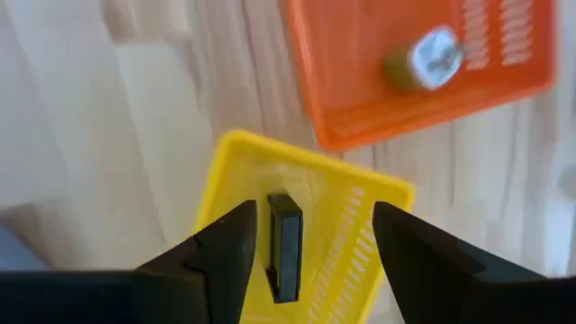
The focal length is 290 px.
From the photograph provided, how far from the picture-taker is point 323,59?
192mm

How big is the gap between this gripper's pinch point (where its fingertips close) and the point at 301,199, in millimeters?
100

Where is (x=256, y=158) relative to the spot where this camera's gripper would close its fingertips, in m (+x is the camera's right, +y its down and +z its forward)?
(-0.031, -0.021, 0.085)

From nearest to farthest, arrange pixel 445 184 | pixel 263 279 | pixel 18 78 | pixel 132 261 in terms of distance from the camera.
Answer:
pixel 18 78, pixel 132 261, pixel 263 279, pixel 445 184

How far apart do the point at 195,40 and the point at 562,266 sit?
15.96 inches

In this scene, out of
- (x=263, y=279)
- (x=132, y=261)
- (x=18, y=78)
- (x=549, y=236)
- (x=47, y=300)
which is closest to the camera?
(x=47, y=300)

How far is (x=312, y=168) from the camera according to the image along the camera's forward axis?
20.5 centimetres

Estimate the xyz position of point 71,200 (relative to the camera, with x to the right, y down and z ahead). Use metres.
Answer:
(-0.130, 0.022, 0.174)

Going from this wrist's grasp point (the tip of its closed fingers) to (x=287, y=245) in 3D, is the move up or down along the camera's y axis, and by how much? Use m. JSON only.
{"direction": "down", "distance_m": 0.031}

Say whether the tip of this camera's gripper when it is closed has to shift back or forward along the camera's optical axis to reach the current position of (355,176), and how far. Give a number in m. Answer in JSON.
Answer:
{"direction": "forward", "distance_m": 0.048}

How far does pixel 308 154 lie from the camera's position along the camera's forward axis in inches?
5.67

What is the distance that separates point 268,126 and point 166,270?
0.475 ft

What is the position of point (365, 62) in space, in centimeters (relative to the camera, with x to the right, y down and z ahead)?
(5.3, -6.9, 19.9)

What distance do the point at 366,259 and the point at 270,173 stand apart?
0.08 m

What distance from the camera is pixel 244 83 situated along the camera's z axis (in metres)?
0.18

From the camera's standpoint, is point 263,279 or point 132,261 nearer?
point 132,261

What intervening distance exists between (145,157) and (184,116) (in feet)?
0.12

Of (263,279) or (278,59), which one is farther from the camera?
(263,279)

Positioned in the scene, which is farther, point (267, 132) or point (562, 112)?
point (562, 112)

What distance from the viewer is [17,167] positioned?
0.16 metres

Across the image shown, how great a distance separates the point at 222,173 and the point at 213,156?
0.05 metres

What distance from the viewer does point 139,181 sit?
0.596 ft

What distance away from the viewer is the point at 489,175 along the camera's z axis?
0.25 m

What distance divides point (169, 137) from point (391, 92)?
0.15 metres

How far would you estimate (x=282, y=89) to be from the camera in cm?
19.2

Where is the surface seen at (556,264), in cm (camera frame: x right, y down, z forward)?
(27.6, 10.4, 29.9)

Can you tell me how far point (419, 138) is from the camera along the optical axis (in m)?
0.23
